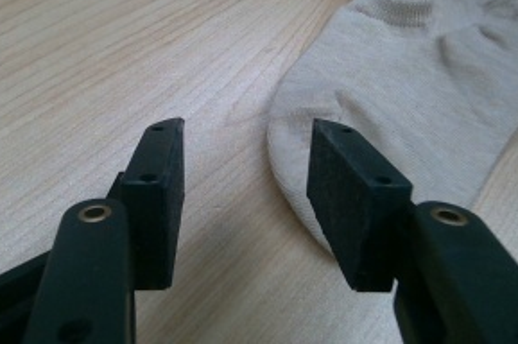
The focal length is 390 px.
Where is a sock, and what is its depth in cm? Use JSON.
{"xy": [416, 70], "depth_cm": 16.6}
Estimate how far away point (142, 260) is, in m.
0.077
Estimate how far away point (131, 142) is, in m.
0.144
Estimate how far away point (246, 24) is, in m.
0.179
